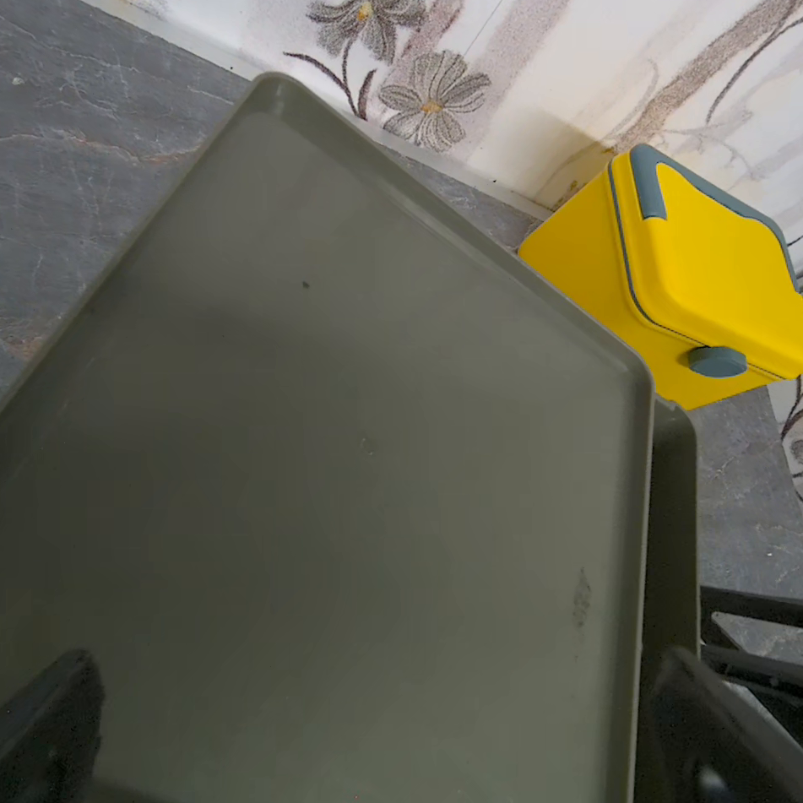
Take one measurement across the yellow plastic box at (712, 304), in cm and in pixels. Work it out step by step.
Real span ≈ 23.7 cm
Edges: (589, 183), (788, 378)
Apparent span = √((788 - 589)² + (378 - 183)²) = 279 px
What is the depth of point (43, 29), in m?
0.41
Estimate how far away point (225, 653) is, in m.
0.14
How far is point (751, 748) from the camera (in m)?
0.07
